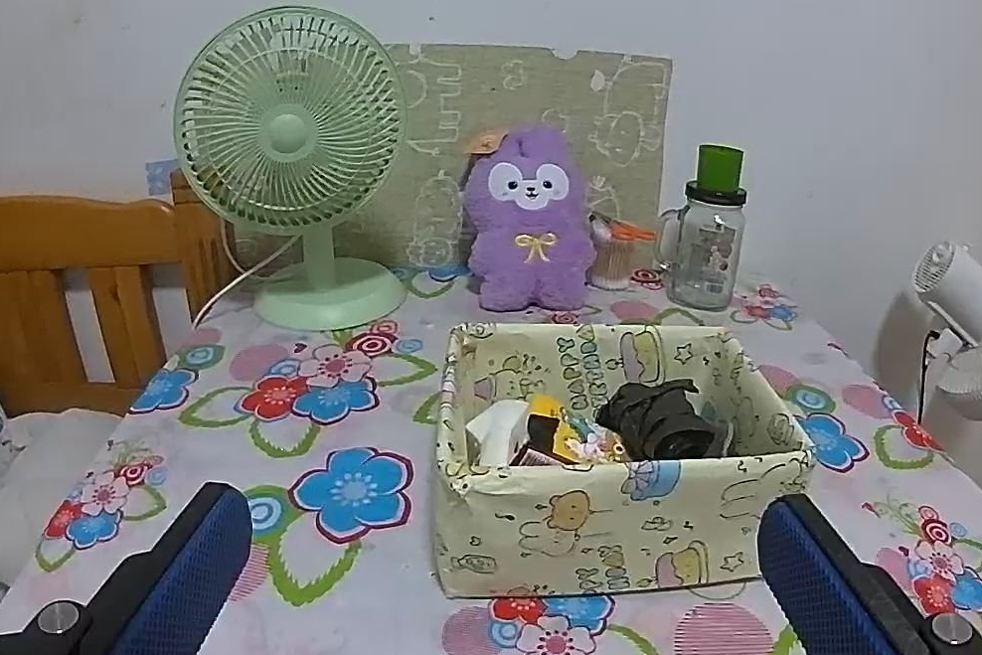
Input: If sunlight bounced off a mirror at the purple plush at pixel (525, 191) and landed on the green desk fan at pixel (287, 105), which way in the frame would the reflected light travel, left or right?
Output: left
Input: Would a rightward swipe starting at the green desk fan at pixel (287, 105), as seen by the camera, head toward the purple plush at pixel (525, 191)?
Output: yes
